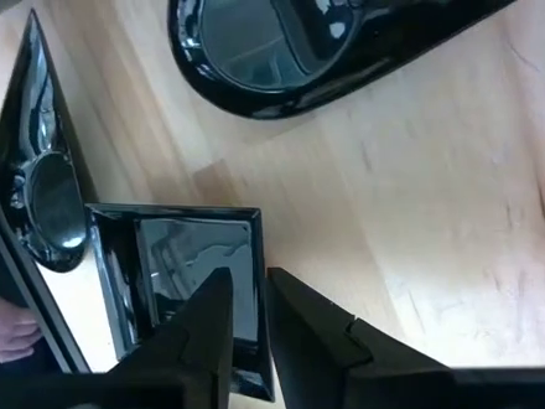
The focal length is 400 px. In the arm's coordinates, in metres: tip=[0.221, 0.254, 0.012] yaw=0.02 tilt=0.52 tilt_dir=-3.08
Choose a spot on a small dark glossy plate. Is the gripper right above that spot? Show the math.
Small dark glossy plate: at (161, 246)
Going straight down, the gripper lands at: (283, 262)
Offset right in the picture ≈ -0.038 m
Offset up in the picture ≈ 0.002 m
Picture right, in the arm's axes = (cos(yaw), sin(yaw)) = (cos(0.02), sin(0.02)) = (1.000, 0.020)
Picture up, in the arm's axes = (-sin(yaw), cos(yaw)) = (-0.020, 1.000)
Move = offset right × picture right + offset up × picture up = -0.038 × (1.000, 0.020) + 0.002 × (-0.020, 1.000) = (-0.038, 0.001) m
Goal = tip + move = (0.221, 0.254) + (-0.038, 0.001) = (0.183, 0.255) m
Length of the move = √((-0.038)² + 0.001²) = 0.038 m
Lined up (within 0.02 m)? 0.038 ≥ 0.02, so no
